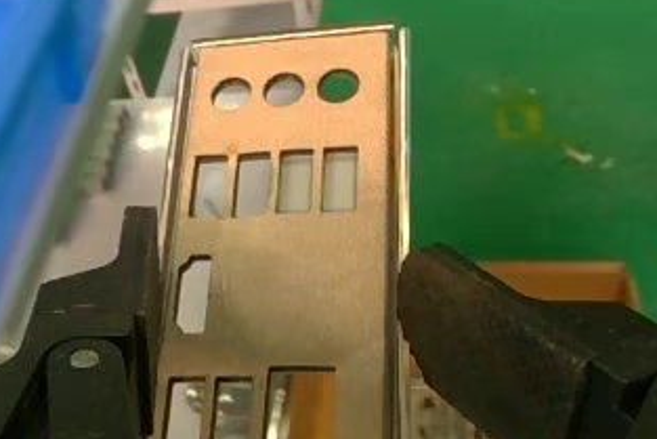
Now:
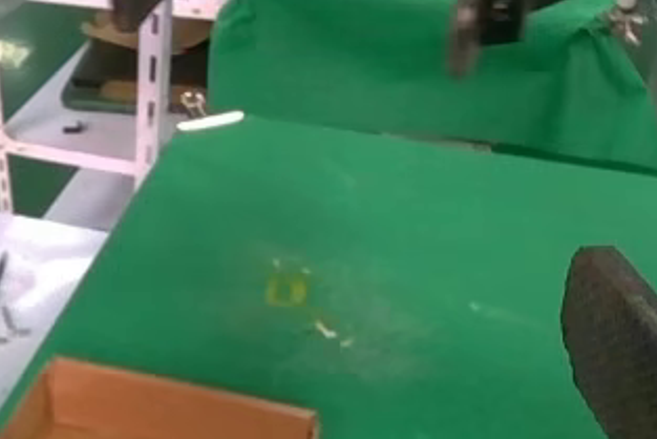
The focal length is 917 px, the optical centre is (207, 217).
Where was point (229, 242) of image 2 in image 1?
[436, 79]
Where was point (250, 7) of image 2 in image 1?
out of view
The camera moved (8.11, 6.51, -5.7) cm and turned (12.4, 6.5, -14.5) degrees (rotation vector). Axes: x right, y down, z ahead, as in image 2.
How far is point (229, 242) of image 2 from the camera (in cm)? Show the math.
Same point in image 1: (436, 79)
Lens distortion: small
Without the rotation = (436, 79) rotated by (-12.4, -6.5, 14.5) degrees = (330, 325)
Shift in x = 330 − 229 = 101 px
Pixels from centre = 330 − 207 = 123 px
Depth = (focal length × move right − pixels from centre × move ahead) / shift = (917 × 8.11 − 123 × (-5.7)) / 101 = (7436.87 − (-701.1)) / 101 = 8137.97 / 101 = 80.6 cm
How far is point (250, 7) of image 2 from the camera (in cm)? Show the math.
Same point in image 1: out of view, so can't triangulate
Depth by eye ≈ 142.0 cm
